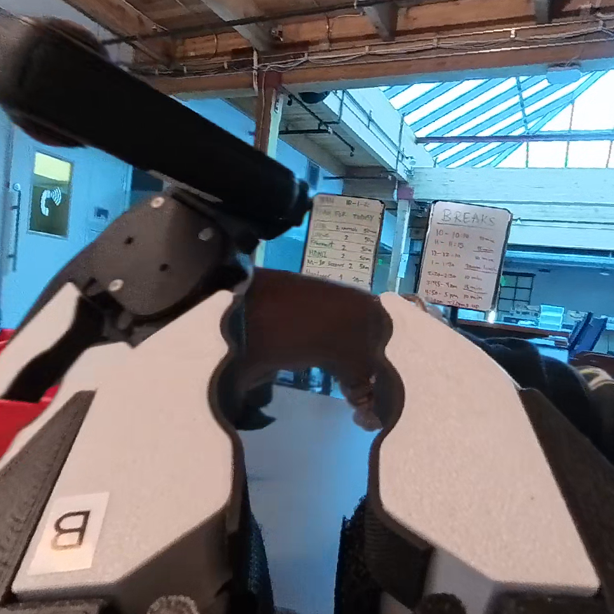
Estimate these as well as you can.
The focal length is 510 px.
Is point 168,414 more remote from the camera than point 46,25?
no
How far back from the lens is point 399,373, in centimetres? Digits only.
10
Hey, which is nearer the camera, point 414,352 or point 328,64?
point 414,352
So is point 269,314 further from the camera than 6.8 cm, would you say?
yes
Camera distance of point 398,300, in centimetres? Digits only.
12
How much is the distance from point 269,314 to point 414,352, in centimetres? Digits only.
6
